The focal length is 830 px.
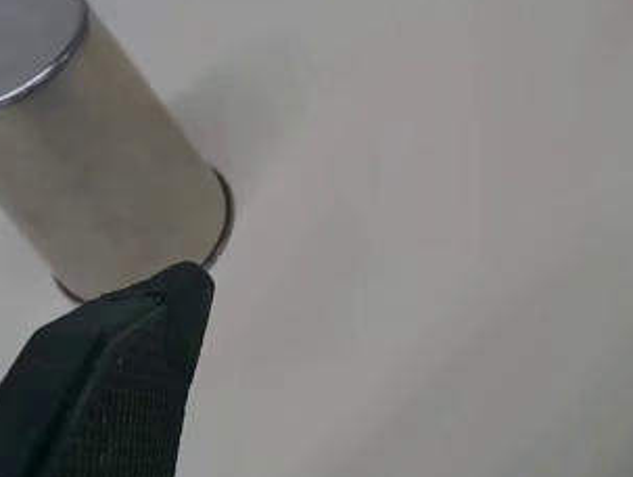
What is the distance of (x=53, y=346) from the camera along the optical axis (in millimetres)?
78

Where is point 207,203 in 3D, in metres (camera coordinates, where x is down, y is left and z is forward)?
(-0.011, 0.033, 0.259)

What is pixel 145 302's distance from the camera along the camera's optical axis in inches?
3.47

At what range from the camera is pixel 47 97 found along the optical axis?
201 millimetres

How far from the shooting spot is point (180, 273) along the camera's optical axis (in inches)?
4.00

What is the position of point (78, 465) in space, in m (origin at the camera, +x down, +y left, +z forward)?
(0.018, 0.019, 0.069)

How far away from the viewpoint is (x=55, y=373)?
7.3 centimetres

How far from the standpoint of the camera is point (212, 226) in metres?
0.26

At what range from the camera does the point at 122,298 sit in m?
0.09

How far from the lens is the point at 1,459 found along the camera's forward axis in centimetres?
6.5

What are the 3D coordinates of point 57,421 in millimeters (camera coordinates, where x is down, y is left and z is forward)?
(14, 20, 67)

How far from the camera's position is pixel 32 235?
24.2 cm
